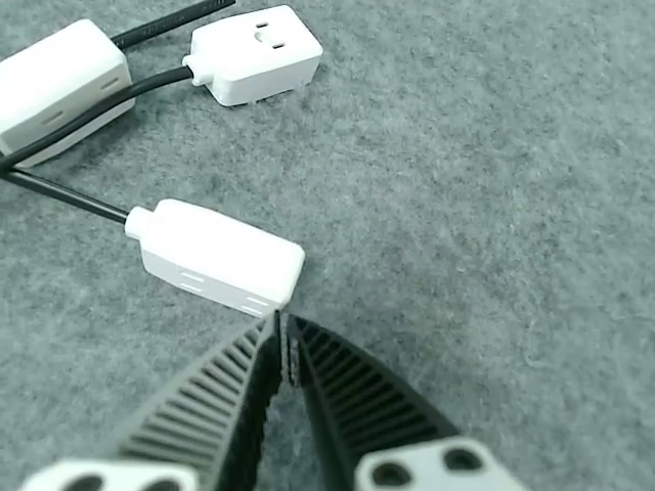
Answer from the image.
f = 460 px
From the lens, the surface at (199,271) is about 14.2 cm away.
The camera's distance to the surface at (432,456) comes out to 7.6 cm.
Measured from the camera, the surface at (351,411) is 9.0 cm away.
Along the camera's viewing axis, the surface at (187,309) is 16.4 cm out.
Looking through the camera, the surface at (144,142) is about 18.0 cm away.
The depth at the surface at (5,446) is 13.4 cm.
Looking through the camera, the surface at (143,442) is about 8.1 cm away.
